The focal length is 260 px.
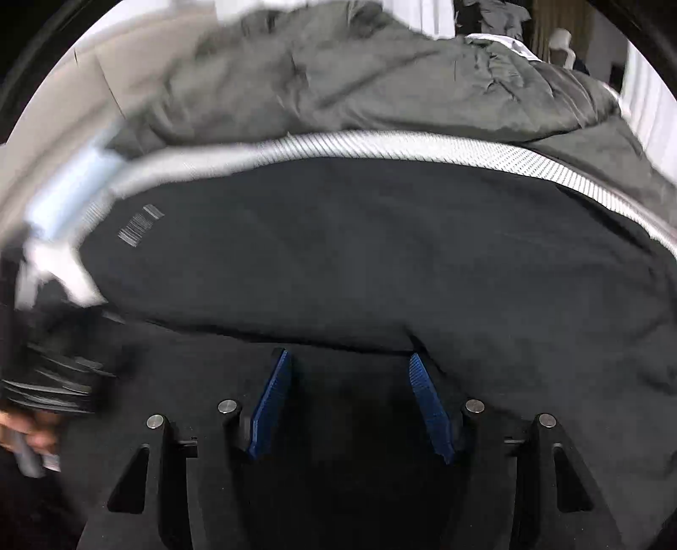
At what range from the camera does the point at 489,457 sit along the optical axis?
0.171ft

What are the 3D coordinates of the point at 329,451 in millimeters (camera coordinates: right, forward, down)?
(-8, 100, 72)

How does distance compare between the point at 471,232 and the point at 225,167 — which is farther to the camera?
the point at 225,167

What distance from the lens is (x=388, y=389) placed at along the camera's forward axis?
0.12 m

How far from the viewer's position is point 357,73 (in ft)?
1.14

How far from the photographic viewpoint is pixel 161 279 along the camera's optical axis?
0.17 meters

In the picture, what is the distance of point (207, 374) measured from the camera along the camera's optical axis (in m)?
0.12

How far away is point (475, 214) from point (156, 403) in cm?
26.6

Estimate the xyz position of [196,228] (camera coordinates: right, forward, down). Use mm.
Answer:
(-135, 204, -55)

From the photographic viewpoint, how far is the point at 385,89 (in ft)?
1.14

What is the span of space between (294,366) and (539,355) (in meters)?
0.14

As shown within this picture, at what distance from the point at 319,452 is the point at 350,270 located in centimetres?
10.6

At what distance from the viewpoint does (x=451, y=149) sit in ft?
1.00

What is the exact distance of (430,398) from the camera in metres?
0.09

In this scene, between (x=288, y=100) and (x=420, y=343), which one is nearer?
(x=420, y=343)

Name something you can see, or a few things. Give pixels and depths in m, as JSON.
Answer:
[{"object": "duvet", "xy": [381, 76], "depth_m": 0.352}]

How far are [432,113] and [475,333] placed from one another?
376 mm

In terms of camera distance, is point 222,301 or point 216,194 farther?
point 216,194
